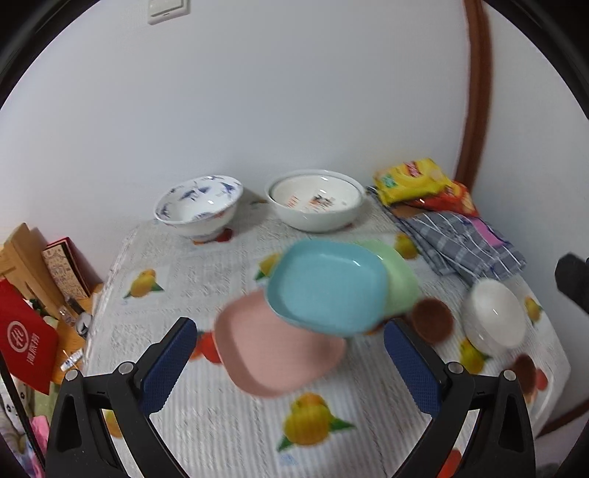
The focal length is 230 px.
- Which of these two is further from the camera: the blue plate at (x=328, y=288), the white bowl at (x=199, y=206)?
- the white bowl
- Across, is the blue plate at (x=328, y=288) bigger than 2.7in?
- yes
